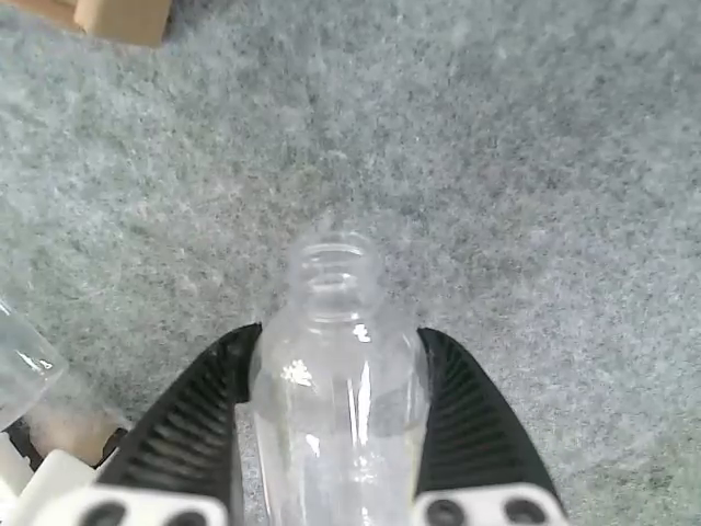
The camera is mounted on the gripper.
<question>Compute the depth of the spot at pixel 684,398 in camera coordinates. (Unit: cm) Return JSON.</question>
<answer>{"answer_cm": 22.7}</answer>
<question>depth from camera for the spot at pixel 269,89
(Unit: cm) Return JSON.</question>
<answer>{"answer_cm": 17.1}</answer>
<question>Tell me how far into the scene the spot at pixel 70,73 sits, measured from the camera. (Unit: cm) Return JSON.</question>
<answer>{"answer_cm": 16.8}</answer>
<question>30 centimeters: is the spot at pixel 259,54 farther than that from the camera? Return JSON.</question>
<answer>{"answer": false}</answer>
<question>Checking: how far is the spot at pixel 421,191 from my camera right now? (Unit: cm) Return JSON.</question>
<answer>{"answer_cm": 18.7}</answer>
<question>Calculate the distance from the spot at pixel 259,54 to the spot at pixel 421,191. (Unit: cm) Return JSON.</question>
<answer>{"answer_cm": 7.4}</answer>
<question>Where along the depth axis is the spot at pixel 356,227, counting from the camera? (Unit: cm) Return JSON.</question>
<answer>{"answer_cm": 19.0}</answer>
